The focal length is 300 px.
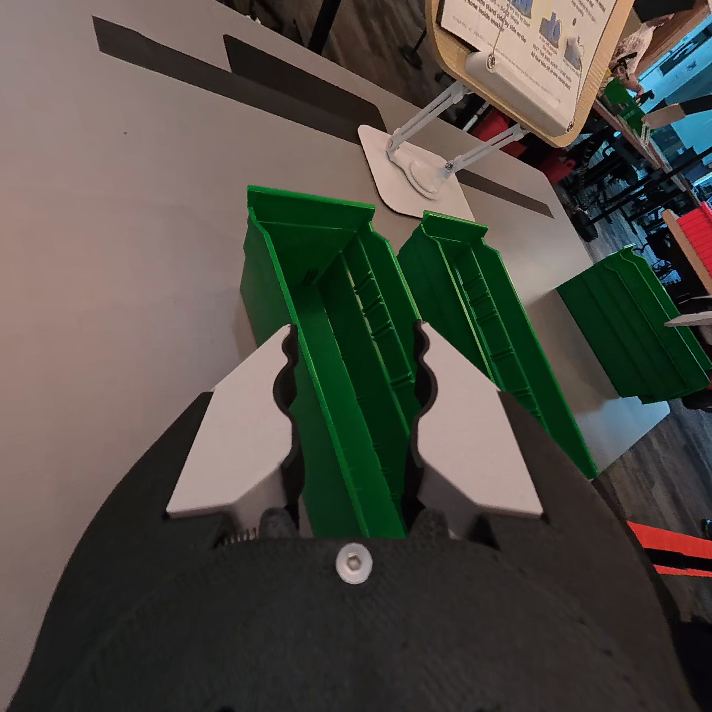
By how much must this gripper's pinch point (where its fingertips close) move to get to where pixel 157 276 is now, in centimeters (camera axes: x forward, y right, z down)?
(8.9, -16.0, -4.8)

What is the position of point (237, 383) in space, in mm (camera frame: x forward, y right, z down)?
(94, -37, 9)

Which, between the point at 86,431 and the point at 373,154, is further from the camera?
the point at 373,154

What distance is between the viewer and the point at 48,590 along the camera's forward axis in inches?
6.18

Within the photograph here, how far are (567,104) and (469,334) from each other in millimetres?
405

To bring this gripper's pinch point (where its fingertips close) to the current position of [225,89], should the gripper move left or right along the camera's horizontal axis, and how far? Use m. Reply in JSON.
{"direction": "left", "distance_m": 0.153}

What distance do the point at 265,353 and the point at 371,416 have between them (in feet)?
0.61

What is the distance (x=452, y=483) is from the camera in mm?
65

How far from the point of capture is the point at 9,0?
0.26m

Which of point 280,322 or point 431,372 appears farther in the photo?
point 280,322

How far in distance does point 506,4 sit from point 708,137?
7.84 meters

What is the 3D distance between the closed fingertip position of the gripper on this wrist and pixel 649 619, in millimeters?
128

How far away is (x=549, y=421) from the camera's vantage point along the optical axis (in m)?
0.30

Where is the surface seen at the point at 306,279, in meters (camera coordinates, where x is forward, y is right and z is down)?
(0.300, -0.050, -0.076)

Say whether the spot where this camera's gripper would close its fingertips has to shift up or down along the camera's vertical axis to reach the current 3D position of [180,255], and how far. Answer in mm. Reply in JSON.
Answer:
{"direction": "up", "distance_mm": 71}

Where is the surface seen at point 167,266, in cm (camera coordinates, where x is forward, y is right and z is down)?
(24.7, -15.5, -7.4)

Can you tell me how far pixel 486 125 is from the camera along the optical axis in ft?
8.17

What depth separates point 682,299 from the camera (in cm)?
147.8

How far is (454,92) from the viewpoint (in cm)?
36.3

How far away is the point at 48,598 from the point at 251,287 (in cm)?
21.1

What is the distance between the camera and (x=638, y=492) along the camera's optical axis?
1958 millimetres

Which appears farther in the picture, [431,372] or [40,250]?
[40,250]

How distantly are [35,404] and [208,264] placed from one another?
153 millimetres

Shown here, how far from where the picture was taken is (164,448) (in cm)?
7.3

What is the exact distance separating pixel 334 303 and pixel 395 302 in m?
0.08

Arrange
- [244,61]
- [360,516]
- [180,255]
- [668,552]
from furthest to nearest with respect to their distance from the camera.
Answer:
[668,552]
[244,61]
[180,255]
[360,516]

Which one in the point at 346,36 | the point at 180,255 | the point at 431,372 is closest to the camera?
the point at 431,372
